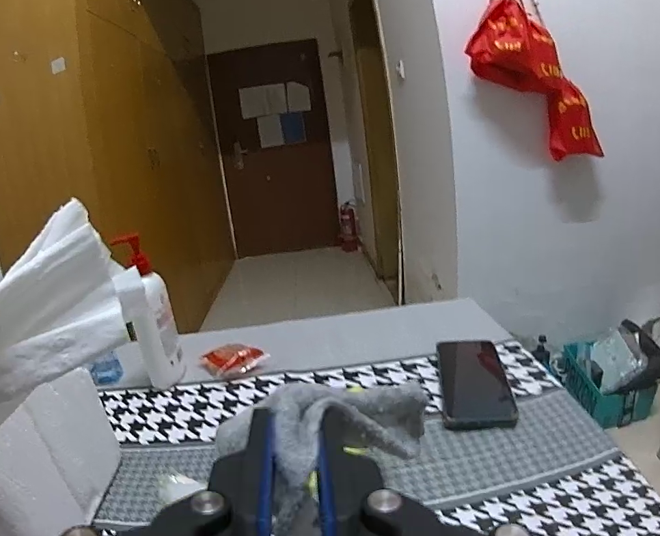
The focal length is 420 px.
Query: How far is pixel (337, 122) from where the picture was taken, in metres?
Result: 3.78
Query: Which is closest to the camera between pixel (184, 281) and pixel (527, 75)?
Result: pixel (527, 75)
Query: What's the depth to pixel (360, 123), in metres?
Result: 2.94
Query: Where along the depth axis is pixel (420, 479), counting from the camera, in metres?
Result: 0.31
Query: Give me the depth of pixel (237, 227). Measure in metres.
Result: 3.98
